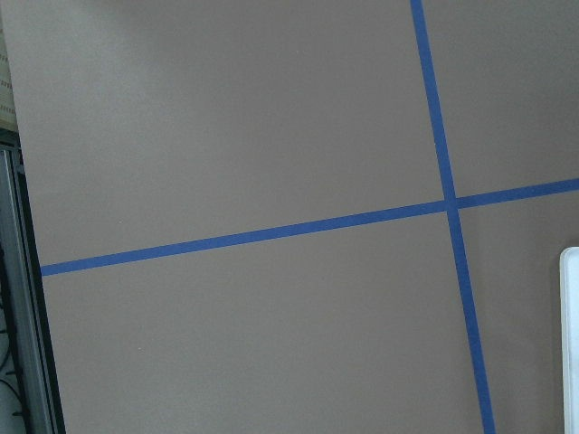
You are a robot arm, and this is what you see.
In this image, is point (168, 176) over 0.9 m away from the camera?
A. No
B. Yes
A
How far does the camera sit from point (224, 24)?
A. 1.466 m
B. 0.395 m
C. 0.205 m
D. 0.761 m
B
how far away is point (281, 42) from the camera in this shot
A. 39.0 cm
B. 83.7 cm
A
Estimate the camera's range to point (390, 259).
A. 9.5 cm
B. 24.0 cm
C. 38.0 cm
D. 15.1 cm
C
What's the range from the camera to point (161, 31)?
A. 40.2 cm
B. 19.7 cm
A
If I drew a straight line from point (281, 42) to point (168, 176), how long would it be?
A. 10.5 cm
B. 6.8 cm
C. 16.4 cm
C
